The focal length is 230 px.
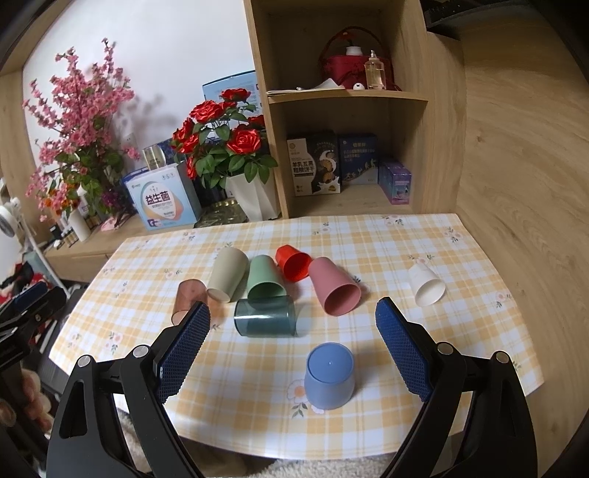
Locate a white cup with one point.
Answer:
[425, 284]

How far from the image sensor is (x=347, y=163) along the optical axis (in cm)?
82.6

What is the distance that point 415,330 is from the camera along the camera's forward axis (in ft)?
0.27

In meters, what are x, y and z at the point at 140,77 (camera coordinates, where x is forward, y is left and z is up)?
(0.684, 0.724, 0.805)

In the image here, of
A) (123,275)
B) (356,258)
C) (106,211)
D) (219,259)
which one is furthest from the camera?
(106,211)

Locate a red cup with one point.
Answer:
[293,262]

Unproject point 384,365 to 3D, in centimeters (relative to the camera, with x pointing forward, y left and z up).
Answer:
(30.0, -14.8, -19.0)

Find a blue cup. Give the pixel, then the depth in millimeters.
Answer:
[328,375], 213 millimeters

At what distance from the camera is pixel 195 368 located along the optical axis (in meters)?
0.33

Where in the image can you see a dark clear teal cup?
[265, 317]

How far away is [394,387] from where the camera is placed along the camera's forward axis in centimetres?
26.6

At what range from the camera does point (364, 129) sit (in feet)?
2.61

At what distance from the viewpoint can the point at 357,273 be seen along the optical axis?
18.57 inches

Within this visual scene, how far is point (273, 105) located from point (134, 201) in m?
0.68

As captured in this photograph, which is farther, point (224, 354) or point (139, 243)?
point (139, 243)

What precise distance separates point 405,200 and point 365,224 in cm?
23.1

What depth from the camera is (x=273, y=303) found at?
356mm

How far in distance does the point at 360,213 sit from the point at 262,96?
0.46 m

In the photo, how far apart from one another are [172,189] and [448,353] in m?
0.87

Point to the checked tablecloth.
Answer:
[405, 243]

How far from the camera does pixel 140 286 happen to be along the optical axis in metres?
0.53

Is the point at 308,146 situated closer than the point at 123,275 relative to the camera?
No

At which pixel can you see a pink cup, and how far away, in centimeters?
(335, 287), 35.8 centimeters
